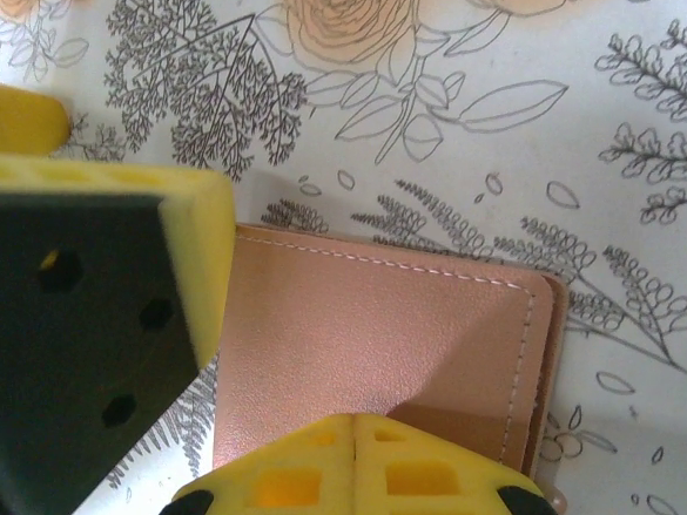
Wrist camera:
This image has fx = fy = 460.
Operator: What's the camera depth reading for the spot at <285, 194>?
Robot: approx. 0.119 m
Operator: What's the camera depth reading for the spot at <364, 232>?
Robot: approx. 0.109 m
Operator: What's the camera depth reading for the spot at <74, 108>?
Robot: approx. 0.161 m
Operator: What's the camera depth reading for the spot at <244, 329>?
Robot: approx. 0.124 m
Operator: What's the camera depth reading for the spot at <530, 219>?
Robot: approx. 0.091 m
Operator: What's the camera depth reading for the spot at <450, 280>?
Robot: approx. 0.095 m
